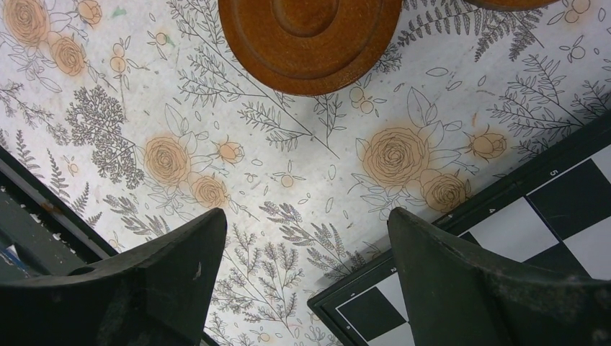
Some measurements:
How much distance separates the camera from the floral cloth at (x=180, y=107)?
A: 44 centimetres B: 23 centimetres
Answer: B
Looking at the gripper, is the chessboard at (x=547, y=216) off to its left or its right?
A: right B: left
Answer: A
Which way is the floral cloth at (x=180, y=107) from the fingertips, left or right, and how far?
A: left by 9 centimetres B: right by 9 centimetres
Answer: A
